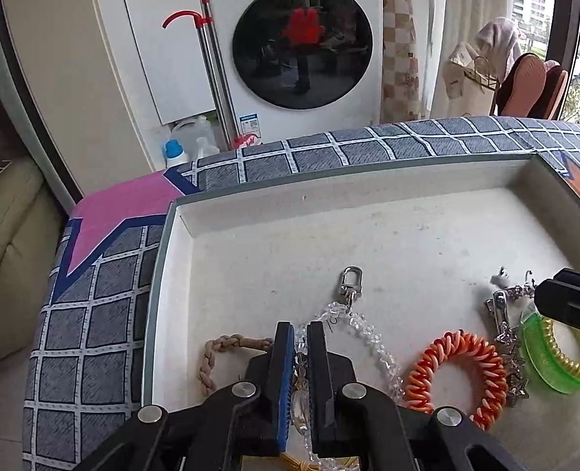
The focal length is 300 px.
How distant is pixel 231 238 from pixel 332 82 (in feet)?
3.30

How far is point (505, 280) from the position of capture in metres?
0.15

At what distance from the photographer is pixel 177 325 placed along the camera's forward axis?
0.491 feet

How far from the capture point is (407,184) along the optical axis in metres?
0.20

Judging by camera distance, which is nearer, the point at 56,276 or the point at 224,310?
the point at 224,310

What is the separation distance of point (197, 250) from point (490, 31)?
962mm

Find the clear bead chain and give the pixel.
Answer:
(367, 335)

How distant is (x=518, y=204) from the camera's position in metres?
0.20

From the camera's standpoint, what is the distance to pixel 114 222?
0.778 feet

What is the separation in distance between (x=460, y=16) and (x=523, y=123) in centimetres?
82.6

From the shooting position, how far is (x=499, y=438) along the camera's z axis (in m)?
0.09

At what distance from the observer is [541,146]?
9.99 inches

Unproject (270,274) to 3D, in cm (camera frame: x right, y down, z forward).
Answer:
(-1.1, 2.3, 17.7)

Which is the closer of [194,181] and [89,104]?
[194,181]

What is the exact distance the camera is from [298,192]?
0.633 ft

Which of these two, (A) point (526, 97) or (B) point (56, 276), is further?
(A) point (526, 97)

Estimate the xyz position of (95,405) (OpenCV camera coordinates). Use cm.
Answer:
(-11.7, 9.8, 13.1)

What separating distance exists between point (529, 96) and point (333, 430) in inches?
35.02
